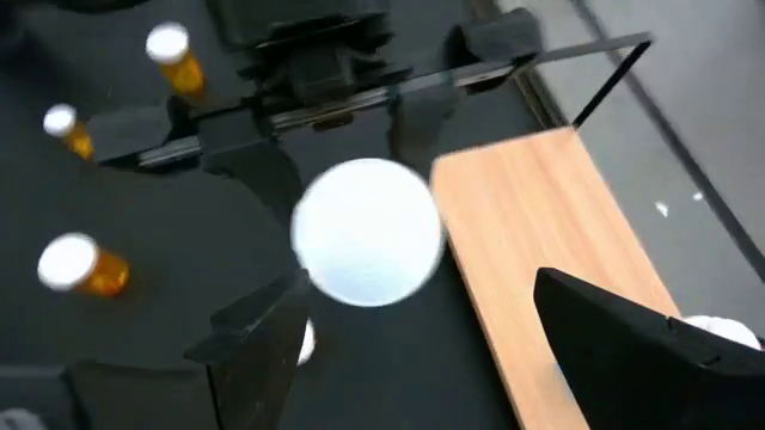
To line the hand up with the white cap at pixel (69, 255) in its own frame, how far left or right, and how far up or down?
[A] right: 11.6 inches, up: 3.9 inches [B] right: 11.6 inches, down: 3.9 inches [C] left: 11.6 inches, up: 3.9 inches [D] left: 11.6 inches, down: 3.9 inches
D
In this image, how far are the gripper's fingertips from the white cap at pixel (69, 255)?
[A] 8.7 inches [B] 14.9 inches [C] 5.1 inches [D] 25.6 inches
B
